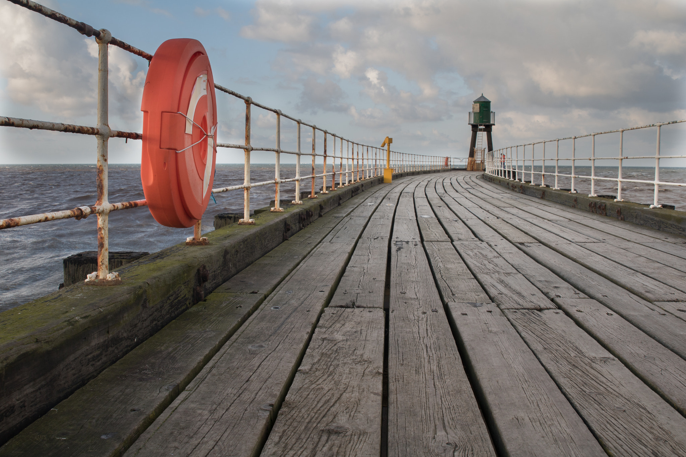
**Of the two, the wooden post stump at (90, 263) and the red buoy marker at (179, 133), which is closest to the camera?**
the red buoy marker

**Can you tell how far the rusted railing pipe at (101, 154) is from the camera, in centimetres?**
~238.5 centimetres

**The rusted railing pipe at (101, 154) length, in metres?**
~0.978 metres

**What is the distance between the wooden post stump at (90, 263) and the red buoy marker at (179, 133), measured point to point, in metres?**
~0.980 metres

